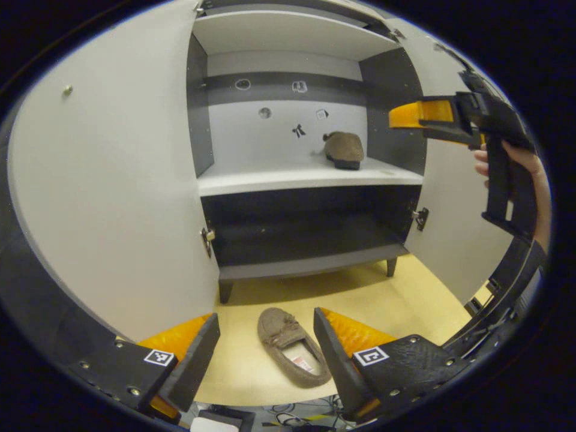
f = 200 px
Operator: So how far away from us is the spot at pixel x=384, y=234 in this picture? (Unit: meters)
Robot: Looks like 0.468 m.
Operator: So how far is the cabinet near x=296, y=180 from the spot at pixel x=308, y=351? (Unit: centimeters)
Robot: About 35.7 cm apart.
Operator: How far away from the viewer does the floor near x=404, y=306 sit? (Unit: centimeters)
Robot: Somewhere near 35.3 cm.
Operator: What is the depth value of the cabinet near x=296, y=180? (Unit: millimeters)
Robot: About 289 mm from the camera.
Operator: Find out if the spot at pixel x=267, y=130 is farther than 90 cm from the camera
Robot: no
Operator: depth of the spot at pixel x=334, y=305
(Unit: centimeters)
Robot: Close to 39.0 cm.
